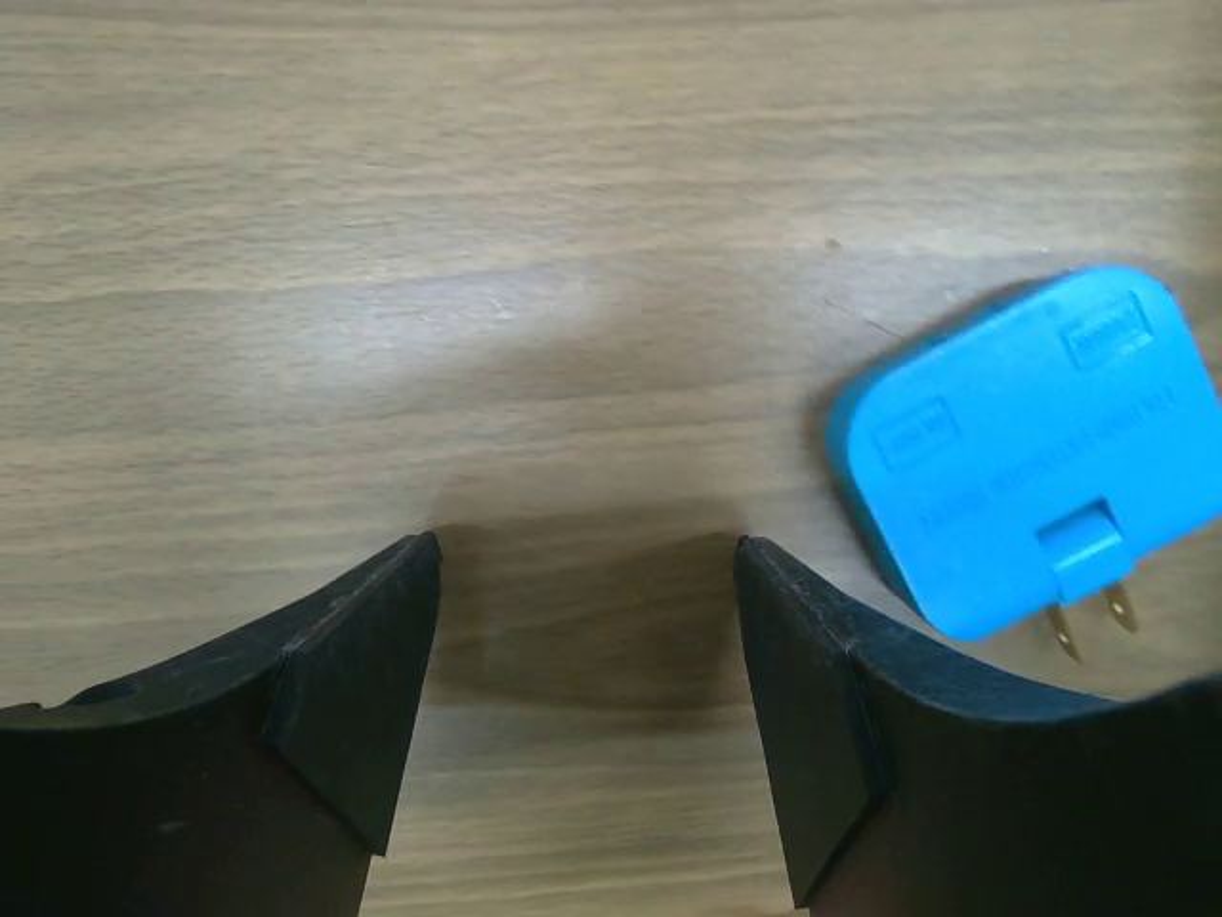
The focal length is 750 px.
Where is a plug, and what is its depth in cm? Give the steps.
Pixel: (1033, 447)
Edge pixels: (971, 317), (1100, 592)
Apparent size = √((1100 - 971)² + (592 - 317)²) = 304 px
Actual size ≈ 5.6 cm
Distance = focal length · actual size / apparent size = 750 · 5.6 / 304 = 13.8 cm
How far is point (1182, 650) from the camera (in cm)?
15.7
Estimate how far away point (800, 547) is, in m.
0.153
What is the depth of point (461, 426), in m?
0.150
